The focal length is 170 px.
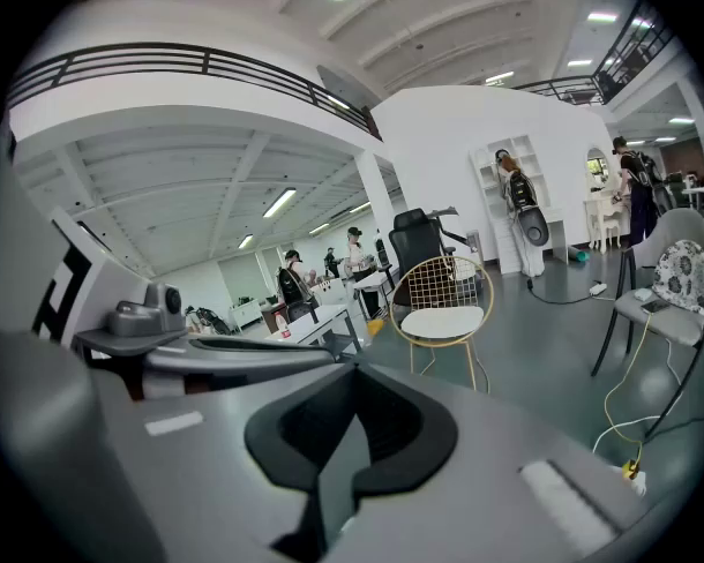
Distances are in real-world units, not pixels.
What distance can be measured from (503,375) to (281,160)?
3412 millimetres

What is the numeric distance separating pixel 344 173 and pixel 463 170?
7.011 feet

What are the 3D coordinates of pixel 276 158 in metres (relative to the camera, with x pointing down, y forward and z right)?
(-1.782, 2.119, -1.108)

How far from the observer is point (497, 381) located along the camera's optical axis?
29.45 inches

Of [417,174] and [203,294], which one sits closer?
[417,174]

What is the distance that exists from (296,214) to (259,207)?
4.538ft

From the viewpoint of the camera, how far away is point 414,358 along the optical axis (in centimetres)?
126.7

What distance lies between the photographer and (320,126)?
1.59m

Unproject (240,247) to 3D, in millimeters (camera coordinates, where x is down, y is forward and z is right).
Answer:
(-1031, 4773, -3394)

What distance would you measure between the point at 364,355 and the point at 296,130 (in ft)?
7.81

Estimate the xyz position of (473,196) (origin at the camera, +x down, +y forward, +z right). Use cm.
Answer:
(-135.9, 227.2, 193.6)

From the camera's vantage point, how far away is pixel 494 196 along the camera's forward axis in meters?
2.00

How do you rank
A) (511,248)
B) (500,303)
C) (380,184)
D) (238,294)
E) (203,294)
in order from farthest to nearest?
(238,294)
(203,294)
(380,184)
(511,248)
(500,303)

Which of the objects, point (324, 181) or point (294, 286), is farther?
point (324, 181)

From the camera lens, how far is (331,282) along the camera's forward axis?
497.8 cm

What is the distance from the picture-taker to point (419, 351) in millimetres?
1330

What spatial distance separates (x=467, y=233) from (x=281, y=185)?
3.28 meters

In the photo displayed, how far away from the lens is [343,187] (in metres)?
4.03

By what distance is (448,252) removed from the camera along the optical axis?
1.19 meters

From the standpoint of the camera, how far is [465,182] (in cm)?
226.3

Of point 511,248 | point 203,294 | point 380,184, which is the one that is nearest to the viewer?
point 511,248

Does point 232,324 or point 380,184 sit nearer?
point 380,184

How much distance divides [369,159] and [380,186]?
47.4 cm
